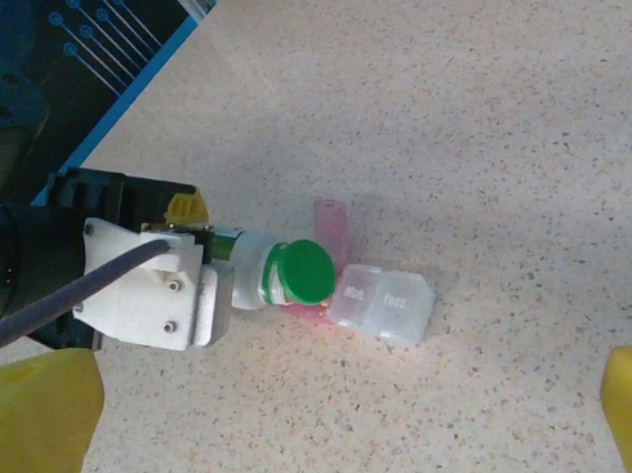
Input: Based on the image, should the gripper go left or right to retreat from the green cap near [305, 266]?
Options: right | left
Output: right
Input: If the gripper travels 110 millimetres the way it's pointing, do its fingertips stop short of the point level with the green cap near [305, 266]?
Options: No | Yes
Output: Yes
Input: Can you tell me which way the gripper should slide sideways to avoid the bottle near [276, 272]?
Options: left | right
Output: right
